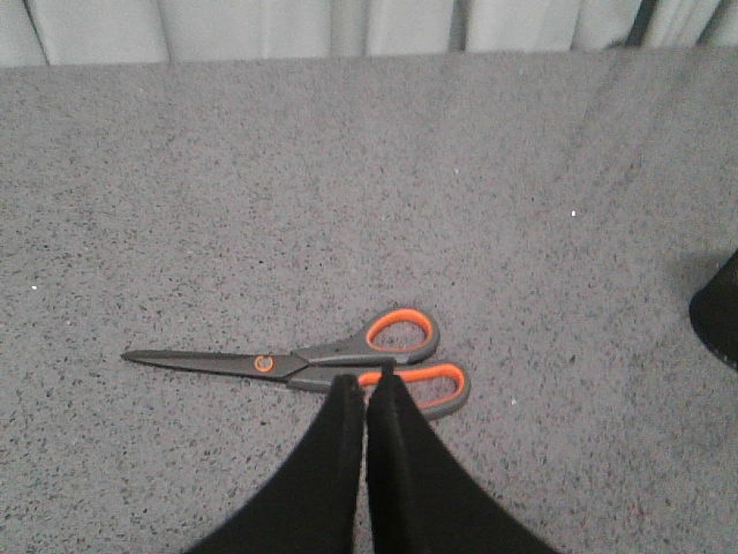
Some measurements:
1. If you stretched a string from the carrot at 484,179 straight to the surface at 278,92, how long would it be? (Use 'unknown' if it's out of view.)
unknown
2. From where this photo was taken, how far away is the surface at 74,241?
37.9cm.
